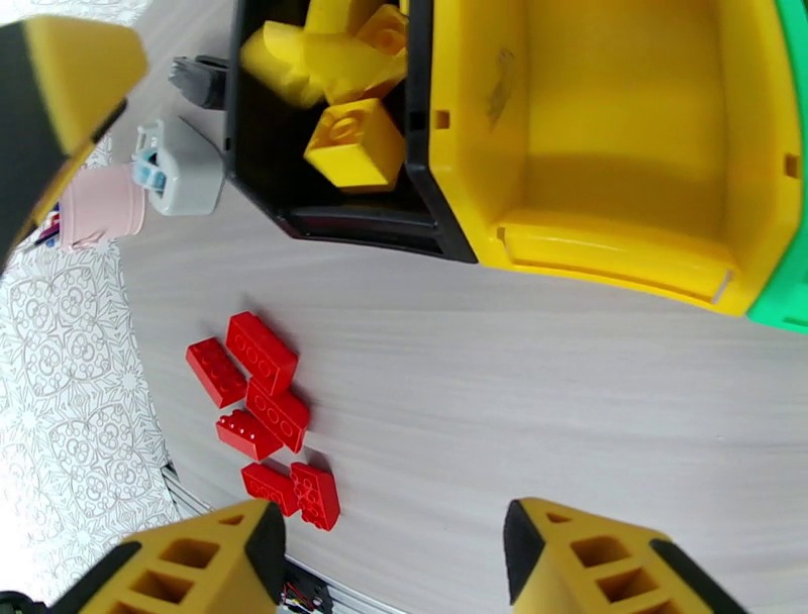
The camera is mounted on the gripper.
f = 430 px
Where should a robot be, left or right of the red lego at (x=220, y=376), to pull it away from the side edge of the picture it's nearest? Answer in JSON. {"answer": "right"}
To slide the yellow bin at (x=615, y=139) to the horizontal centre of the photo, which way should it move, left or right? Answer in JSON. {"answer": "left"}
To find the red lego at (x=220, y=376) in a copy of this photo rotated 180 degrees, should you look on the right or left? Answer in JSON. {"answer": "right"}
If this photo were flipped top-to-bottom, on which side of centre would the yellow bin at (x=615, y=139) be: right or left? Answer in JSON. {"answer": "right"}
